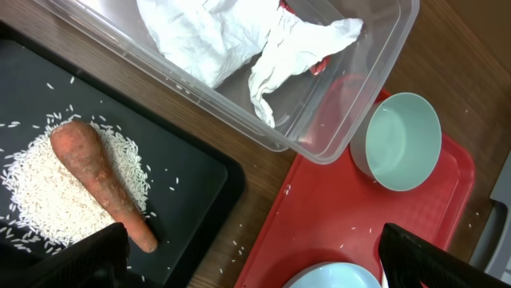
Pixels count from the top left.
The fingertips lie closer to one of the red tray @ (332, 209) and the black tray @ (192, 208): the black tray.
With respect to the gripper tips, the lateral displacement of the rice @ (62, 214) is 19 cm to the left.
The rice @ (62, 214) lies ahead of the gripper tips, along the gripper axis, by 12 cm.
